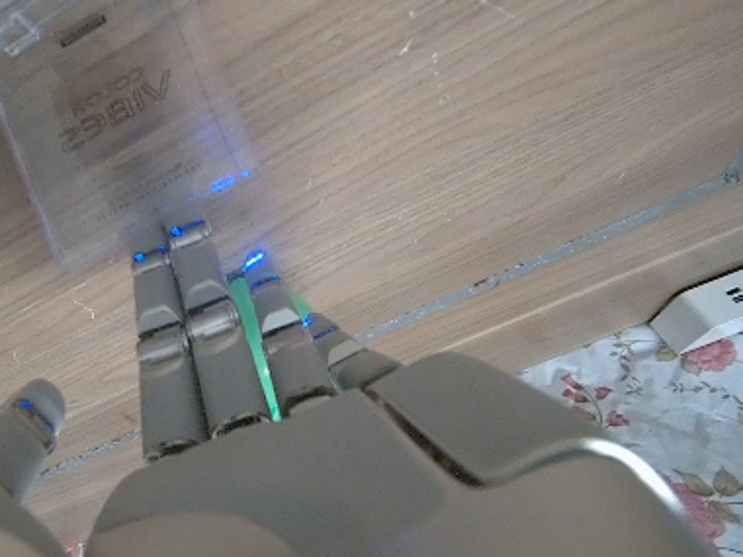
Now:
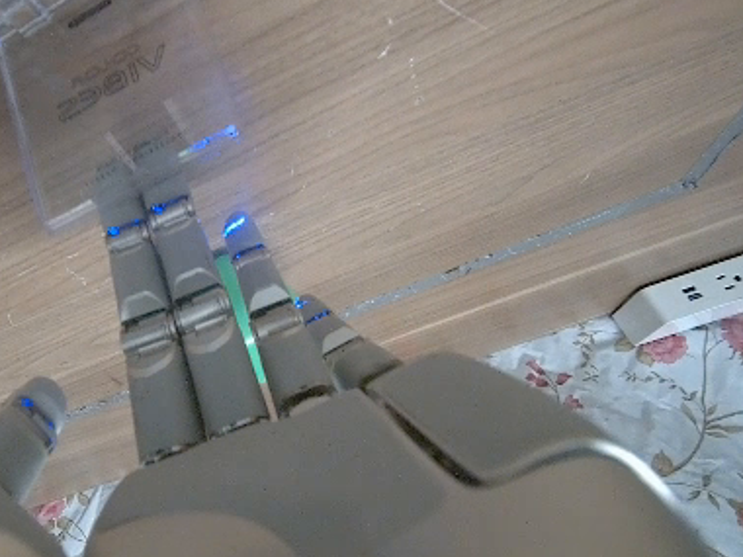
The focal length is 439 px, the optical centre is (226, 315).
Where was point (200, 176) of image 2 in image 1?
[212, 195]
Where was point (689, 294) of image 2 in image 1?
[733, 296]
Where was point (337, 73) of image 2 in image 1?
[355, 73]
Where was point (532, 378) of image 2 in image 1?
[569, 393]
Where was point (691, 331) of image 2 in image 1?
[739, 335]
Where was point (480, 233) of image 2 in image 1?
[509, 241]
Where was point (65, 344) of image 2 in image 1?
[75, 382]
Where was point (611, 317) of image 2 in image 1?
[648, 325]
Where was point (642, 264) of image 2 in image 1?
[679, 267]
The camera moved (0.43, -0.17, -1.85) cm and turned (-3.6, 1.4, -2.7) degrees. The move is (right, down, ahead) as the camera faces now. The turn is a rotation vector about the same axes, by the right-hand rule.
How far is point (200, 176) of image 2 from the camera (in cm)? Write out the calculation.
In image 1: (212, 195)
Lens distortion: small, but non-square pixels can throw off triangulation
Depth by eye ≈ 22.6 cm
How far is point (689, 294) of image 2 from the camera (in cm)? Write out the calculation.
In image 1: (733, 296)
Lens distortion: small
Without the rotation = (733, 296) rotated by (3.6, -1.4, 2.7) degrees = (711, 292)
Disparity in x = 711 - 689 = 22 px
Pixels from centre = 711 - 226 = 485 px
Depth = (focal length · move right - pixels from centre · move ahead) / disparity = (439 · 0.43 - 485 · (-1.85)) / 22 = (188.77 - (-897.25)) / 22 = 1086.02 / 22 = 49.4 cm
